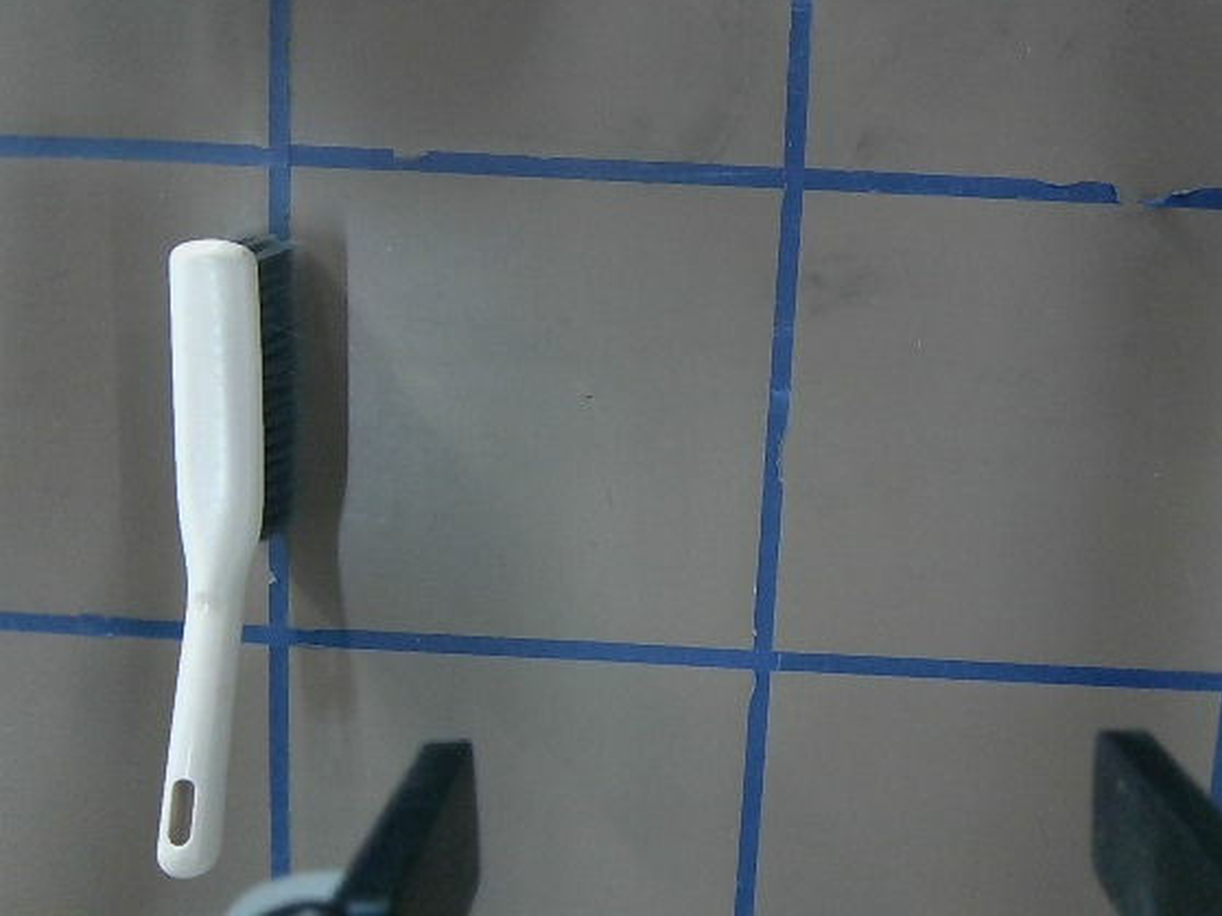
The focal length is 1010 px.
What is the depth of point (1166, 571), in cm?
50.1
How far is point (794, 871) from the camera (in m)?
0.524
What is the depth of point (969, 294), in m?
0.484
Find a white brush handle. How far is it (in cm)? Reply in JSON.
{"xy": [215, 346], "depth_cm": 43.6}
